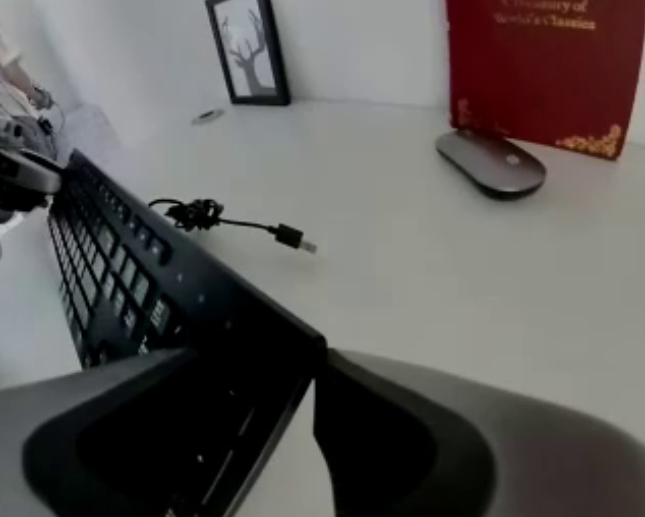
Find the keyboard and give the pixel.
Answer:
[143,267]

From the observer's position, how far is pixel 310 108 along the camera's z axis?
0.43m

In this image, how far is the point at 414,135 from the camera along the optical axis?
0.32 metres

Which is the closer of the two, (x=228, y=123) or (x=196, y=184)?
(x=196, y=184)

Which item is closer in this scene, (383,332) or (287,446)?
(287,446)

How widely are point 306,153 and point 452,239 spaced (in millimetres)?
191

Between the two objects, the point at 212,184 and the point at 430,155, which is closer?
the point at 430,155

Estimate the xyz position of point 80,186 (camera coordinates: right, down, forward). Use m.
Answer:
(-0.194, -0.053, 0.196)

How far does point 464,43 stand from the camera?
239mm

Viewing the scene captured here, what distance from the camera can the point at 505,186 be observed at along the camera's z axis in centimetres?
21.2

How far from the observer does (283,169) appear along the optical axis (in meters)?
0.32

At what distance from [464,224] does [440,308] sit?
7.3 cm

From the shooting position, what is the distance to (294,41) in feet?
1.28

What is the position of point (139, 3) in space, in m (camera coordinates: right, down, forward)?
(-0.430, -0.617, 0.502)

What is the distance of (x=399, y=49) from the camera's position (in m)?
0.32

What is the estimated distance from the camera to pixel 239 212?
278 millimetres

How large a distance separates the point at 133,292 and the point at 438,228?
197 millimetres

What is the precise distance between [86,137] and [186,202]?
159.9 centimetres
